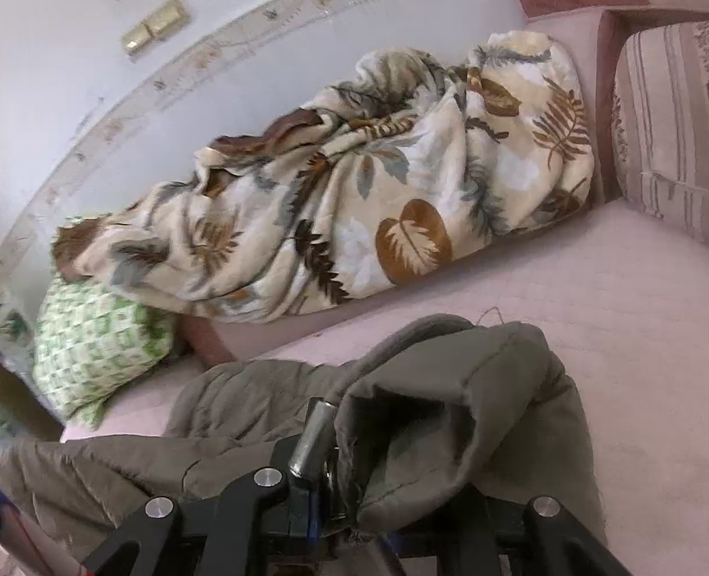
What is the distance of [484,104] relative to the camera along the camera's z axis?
520 millimetres

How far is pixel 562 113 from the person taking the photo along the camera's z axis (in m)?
0.450

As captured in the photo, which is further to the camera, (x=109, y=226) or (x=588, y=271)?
(x=109, y=226)

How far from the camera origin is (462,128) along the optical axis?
49.9 centimetres

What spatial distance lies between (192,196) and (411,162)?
41.7 centimetres

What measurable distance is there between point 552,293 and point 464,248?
13.9cm

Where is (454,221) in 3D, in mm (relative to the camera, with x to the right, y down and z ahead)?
(136, -93, 470)

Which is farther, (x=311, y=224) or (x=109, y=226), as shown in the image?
(x=109, y=226)

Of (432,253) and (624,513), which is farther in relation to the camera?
(432,253)

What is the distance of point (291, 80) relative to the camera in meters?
0.674

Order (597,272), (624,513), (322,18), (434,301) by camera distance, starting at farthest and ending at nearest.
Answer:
(322,18) → (434,301) → (597,272) → (624,513)

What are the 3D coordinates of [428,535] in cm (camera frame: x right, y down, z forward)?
(1.7, 5.4, 6.3)

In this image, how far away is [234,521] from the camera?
0.059 meters

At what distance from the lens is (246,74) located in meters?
0.659

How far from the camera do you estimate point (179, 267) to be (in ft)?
1.802

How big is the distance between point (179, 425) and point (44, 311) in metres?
0.704

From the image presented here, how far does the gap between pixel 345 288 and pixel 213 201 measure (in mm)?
296

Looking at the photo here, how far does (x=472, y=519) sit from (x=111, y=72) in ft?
3.334

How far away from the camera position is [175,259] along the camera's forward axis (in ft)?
1.814

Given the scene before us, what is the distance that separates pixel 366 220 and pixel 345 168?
96 millimetres

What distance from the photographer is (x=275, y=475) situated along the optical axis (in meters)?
0.074

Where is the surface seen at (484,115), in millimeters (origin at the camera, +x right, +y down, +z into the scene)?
(212, -286, 508)

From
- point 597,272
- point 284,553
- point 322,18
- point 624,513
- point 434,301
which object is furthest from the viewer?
point 322,18
